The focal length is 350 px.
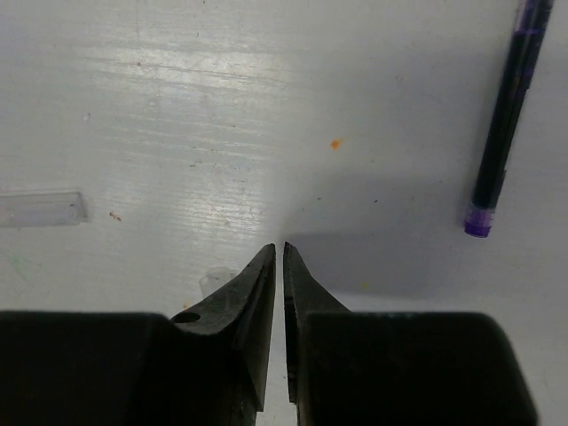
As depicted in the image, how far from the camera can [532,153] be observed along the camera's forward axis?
138mm

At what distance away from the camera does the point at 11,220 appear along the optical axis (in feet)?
0.554

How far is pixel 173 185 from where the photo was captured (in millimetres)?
156

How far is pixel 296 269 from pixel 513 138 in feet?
0.320

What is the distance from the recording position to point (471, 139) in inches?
5.45

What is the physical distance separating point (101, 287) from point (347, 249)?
0.126m

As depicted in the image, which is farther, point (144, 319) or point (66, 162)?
point (66, 162)

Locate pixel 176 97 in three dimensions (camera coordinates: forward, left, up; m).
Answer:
(0.143, 0.047, 0.047)

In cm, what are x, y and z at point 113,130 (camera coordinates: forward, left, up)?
(15.0, 7.7, 3.5)

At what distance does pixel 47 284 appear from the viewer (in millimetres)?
180

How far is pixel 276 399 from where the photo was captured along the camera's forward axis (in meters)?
0.191

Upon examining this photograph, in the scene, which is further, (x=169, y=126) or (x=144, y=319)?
(x=169, y=126)

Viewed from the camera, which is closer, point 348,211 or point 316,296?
point 316,296

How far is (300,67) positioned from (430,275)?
0.107m

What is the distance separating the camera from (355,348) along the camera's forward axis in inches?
1.29

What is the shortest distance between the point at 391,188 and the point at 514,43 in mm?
68

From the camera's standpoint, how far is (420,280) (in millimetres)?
160

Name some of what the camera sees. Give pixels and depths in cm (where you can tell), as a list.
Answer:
- long clear cap [40, 209]
- small cap [212, 281]: 17.0 cm
- purple pen [506, 115]: 12.9 cm
